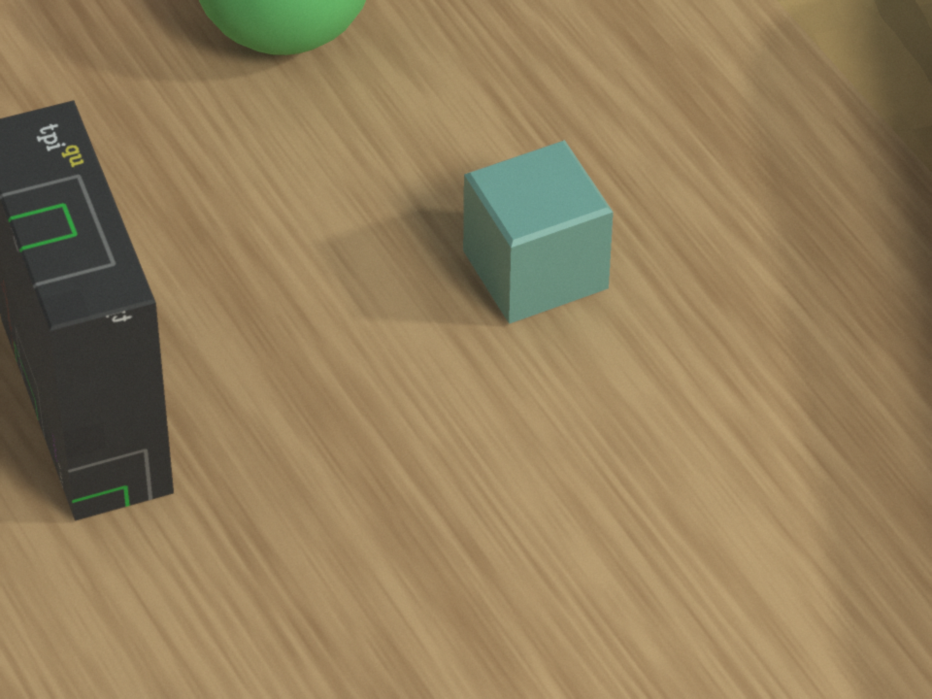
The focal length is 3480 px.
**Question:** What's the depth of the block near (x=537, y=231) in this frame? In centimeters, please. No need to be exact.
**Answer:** 99 cm

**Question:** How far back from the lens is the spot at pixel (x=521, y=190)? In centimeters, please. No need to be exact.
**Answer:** 100 cm

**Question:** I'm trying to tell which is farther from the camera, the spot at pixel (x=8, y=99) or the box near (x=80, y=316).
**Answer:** the spot at pixel (x=8, y=99)

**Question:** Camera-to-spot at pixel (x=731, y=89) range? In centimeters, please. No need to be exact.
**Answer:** 108 cm

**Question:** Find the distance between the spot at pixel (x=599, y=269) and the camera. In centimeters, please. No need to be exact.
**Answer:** 102 cm

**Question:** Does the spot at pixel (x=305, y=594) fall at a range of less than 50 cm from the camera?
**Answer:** no

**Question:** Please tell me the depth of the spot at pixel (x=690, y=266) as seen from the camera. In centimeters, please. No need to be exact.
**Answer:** 103 cm

